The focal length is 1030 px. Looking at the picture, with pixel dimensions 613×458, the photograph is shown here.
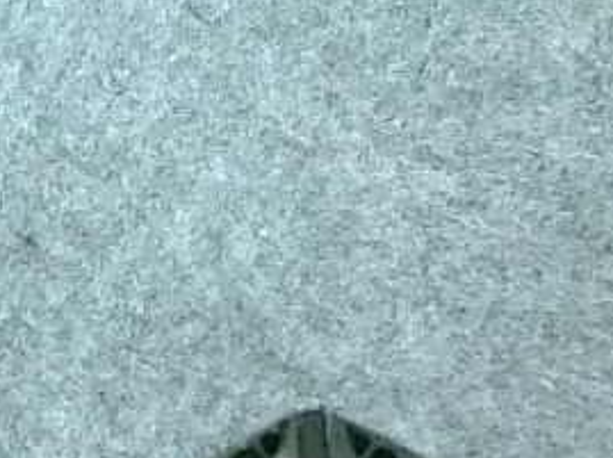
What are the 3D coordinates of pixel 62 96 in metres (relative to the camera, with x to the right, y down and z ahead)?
(-0.071, -0.039, 0.312)

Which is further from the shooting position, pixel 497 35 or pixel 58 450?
pixel 58 450

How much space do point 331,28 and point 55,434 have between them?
0.129m

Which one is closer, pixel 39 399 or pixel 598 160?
pixel 598 160

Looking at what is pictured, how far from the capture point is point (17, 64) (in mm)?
327

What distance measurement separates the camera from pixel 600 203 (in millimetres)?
220

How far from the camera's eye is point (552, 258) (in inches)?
8.75

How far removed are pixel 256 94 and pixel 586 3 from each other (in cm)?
9.0

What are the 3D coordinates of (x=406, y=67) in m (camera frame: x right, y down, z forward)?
(0.025, -0.040, 0.255)

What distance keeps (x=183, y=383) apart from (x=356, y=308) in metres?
0.051

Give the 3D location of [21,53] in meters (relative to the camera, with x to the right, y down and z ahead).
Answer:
(-0.087, -0.054, 0.327)

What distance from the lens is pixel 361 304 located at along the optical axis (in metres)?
0.243

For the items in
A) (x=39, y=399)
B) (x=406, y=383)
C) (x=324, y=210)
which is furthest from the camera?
(x=39, y=399)

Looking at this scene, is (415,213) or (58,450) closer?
(415,213)

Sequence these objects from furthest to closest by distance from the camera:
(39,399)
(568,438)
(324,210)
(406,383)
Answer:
1. (39,399)
2. (324,210)
3. (406,383)
4. (568,438)

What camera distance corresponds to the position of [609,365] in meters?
0.209

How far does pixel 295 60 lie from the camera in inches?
10.76

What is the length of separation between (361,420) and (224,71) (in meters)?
0.106

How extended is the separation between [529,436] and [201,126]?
0.409ft

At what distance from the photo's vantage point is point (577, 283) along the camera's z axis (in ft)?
0.714

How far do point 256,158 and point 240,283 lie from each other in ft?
0.110

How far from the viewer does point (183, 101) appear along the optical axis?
289mm

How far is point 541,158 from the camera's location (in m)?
0.230
